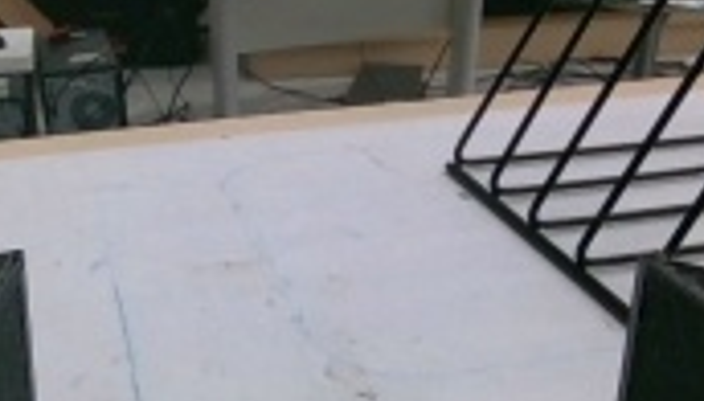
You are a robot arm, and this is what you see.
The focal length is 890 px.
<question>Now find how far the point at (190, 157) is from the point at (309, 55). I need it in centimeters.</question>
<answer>I'd say 235.7cm.</answer>
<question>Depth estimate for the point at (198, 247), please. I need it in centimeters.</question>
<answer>It's 32.4cm away.</answer>
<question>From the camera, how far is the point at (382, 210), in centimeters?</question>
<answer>35.4cm or so.</answer>
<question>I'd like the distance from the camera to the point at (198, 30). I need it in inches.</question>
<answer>It's 107.9in away.</answer>
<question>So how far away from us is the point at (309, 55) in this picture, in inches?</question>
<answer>107.1in or so.</answer>
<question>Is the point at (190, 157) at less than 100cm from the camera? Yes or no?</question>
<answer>yes</answer>
